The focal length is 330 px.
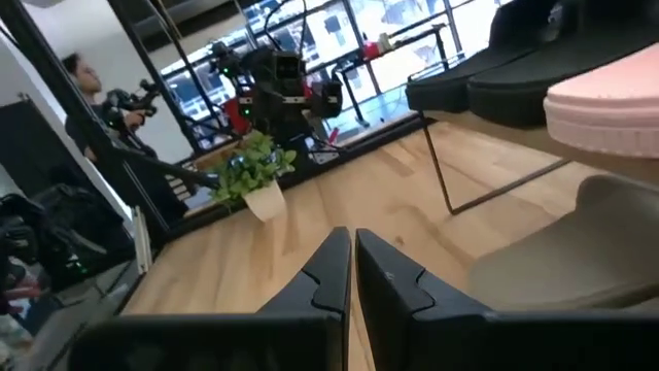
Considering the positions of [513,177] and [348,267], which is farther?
[513,177]

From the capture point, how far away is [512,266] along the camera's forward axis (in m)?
0.296

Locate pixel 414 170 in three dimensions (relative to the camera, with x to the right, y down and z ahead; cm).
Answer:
(15.2, -2.5, 58.8)

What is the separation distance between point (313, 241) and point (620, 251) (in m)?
0.351

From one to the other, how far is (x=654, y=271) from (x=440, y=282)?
27.1cm

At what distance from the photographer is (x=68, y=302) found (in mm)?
2860

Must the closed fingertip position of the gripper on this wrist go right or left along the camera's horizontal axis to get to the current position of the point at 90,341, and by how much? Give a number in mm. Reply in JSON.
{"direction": "left", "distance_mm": 35}

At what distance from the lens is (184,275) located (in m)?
0.580

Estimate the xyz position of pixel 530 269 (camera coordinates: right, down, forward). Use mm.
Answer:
(173, 72, 283)

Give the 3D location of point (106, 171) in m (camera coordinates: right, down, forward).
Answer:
(-0.471, -0.028, 0.707)

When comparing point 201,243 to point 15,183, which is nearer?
point 201,243

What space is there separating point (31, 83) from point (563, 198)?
393.9 centimetres

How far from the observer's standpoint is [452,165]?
1.800 feet

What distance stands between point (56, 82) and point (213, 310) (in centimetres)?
56.0

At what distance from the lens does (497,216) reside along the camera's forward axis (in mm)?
384

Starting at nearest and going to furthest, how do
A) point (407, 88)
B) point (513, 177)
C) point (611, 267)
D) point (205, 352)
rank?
point (205, 352)
point (611, 267)
point (407, 88)
point (513, 177)

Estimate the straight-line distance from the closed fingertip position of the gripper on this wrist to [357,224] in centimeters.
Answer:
39.4

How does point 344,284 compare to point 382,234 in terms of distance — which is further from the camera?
point 382,234

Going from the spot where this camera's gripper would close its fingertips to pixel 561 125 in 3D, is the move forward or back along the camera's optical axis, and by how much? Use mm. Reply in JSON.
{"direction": "forward", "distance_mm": 50}

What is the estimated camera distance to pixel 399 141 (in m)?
0.757

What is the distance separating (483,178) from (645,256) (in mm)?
236

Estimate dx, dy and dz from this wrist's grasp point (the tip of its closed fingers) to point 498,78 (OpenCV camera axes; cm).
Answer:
(10.3, -8.9, 11.2)

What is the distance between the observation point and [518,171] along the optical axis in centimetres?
45.3

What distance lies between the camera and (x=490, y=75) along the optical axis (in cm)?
23.7

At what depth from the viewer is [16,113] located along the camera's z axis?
2877mm

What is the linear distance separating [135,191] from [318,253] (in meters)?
0.767

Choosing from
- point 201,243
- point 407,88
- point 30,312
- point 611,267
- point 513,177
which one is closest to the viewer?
point 611,267
